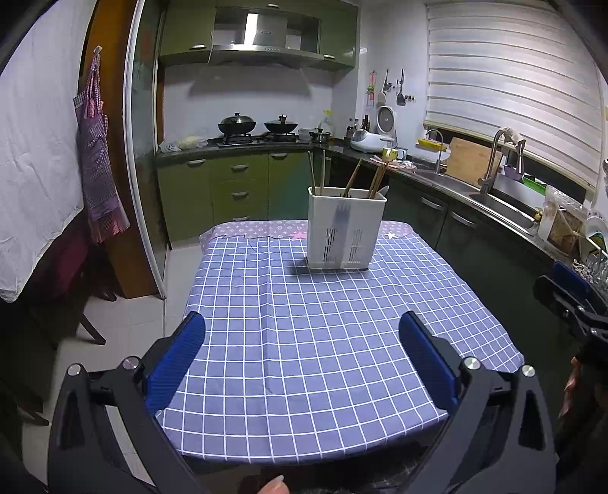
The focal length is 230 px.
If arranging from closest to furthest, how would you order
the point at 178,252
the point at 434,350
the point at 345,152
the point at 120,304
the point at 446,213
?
the point at 434,350 → the point at 446,213 → the point at 120,304 → the point at 345,152 → the point at 178,252

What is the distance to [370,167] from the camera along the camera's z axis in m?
1.279

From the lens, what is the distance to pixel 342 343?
32.7 cm

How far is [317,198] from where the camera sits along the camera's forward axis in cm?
40.0

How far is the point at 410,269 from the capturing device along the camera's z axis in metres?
0.499

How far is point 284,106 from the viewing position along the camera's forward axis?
2.022 meters

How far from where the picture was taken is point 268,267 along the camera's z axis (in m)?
0.477

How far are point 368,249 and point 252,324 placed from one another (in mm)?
270

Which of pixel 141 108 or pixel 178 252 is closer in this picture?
pixel 141 108

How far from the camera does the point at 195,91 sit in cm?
160.9

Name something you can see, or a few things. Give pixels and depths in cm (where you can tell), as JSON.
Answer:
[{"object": "apron", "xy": [99, 163]}, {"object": "blue checked cloth", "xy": [323, 341], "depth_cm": 32.9}, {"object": "white slotted utensil holder", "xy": [345, 227], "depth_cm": 43.4}]

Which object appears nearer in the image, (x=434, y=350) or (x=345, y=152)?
(x=434, y=350)

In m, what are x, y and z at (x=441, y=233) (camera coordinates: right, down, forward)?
(0.636, -0.072, 0.928)

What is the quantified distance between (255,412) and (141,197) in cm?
132.6

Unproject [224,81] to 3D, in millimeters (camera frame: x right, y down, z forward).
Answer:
(-712, -1553, 1664)

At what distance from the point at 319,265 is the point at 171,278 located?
4.630ft

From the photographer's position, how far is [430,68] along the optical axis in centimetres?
117.8

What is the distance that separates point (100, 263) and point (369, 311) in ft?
5.093
